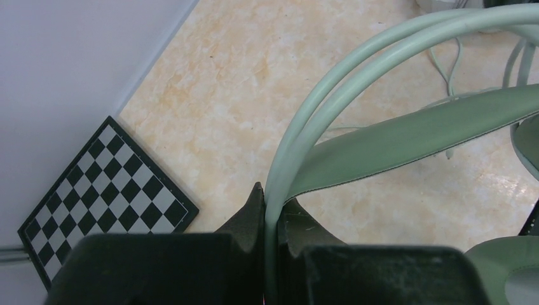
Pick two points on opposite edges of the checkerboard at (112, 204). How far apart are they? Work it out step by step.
True span ≈ 31.9 cm
Opposite edges: (40, 274), (155, 164)
Apparent span = sqrt((155 - 40)^2 + (274 - 164)^2) = 159 px
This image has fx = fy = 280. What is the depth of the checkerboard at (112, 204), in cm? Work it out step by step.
Depth = focal length * true span / apparent span = 280 * 31.9 / 159 = 56.2 cm
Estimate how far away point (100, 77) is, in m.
0.565
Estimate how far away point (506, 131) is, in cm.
37.0
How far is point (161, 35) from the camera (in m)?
0.624
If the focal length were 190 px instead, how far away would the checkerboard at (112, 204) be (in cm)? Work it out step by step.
Depth = focal length * true span / apparent span = 190 * 31.9 / 159 = 38.1 cm
